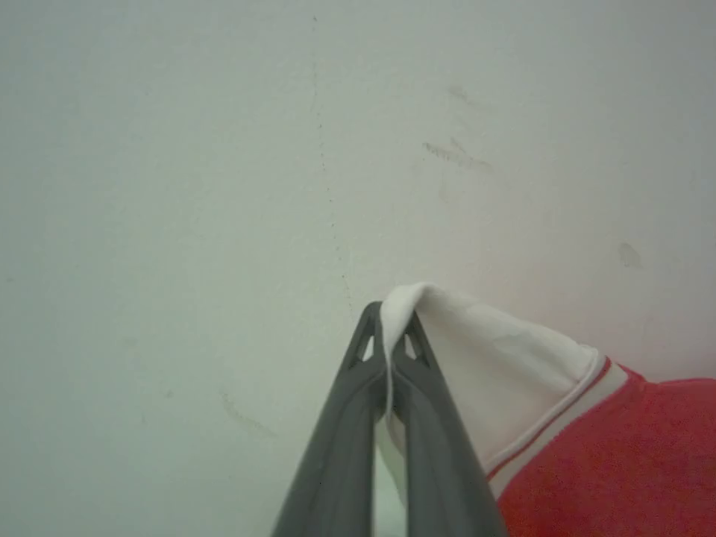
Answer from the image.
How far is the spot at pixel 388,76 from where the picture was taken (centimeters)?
Maybe 14.6cm.
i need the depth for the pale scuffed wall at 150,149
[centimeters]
The camera is 14.9cm from the pale scuffed wall at 150,149.
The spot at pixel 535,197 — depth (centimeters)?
Around 15.1cm.
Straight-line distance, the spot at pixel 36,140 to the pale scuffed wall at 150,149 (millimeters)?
I get 42mm.
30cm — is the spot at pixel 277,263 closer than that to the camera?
yes
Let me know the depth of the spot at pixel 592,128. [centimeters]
Roughly 14.7cm from the viewpoint.
